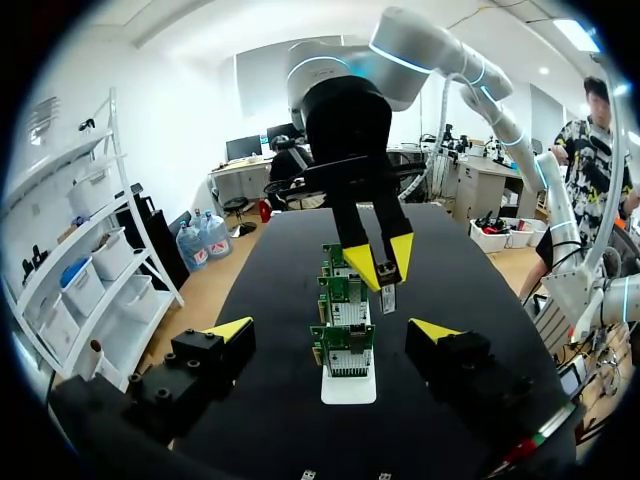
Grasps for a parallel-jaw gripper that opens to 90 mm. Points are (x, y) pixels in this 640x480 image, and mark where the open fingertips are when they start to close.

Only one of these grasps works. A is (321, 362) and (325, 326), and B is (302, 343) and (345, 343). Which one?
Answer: A

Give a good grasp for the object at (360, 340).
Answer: [[302, 343], [384, 340]]

